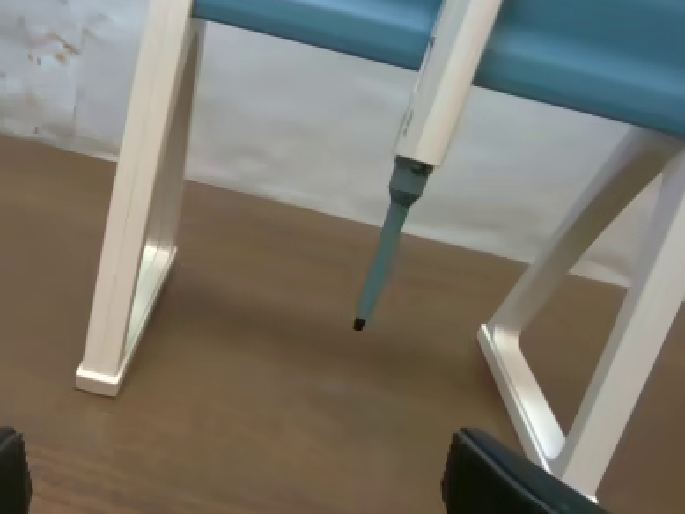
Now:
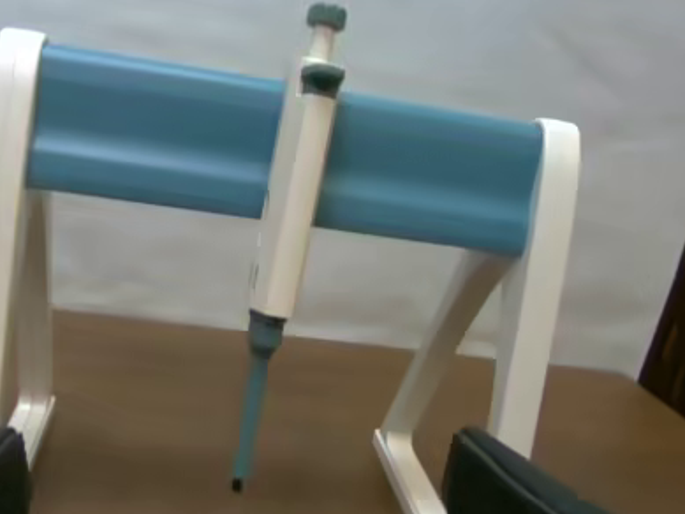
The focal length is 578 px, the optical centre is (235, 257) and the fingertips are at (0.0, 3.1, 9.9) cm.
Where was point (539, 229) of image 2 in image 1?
out of view
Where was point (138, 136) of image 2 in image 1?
out of view
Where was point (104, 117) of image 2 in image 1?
out of view
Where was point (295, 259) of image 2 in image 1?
[452, 110]
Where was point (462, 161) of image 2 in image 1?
[651, 27]
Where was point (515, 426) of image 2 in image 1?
[639, 342]
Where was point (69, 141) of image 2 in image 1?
out of view
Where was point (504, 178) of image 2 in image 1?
out of view
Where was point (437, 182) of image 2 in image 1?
[618, 49]
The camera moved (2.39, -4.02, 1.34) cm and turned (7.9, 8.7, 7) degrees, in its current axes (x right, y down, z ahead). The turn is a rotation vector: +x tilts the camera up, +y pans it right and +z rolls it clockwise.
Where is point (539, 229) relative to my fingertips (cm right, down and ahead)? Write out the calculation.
Match in image 1: out of view, so can't triangulate
Depth ~ 29.2 cm
Right of the camera = (x - centre x) * depth / focal length = (539 - 235) * 29.2 / 578 = 15.4 cm
Down from the camera = (y - centre y) * depth / focal length = (229 - 257) * 29.2 / 578 = -1.4 cm
Offset = (right, down, depth) - fingertips = (15.4, -1.4, 29.2) - (0.0, 3.1, 9.9) = (15.4, -4.5, 19.3) cm
Is that point where the fingertips would close? no
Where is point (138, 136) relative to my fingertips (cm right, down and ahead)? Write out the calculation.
Match in image 1: out of view, so can't triangulate
Depth ~ 28.7 cm
Right of the camera = (x - centre x) * depth / focal length = (138 - 235) * 28.7 / 578 = -4.8 cm
Down from the camera = (y - centre y) * depth / focal length = (136 - 257) * 28.7 / 578 = -6.0 cm
Offset = (right, down, depth) - fingertips = (-4.8, -6.0, 28.7) - (0.0, 3.1, 9.9) = (-4.8, -9.1, 18.8) cm
Is that point where the fingertips would close? no
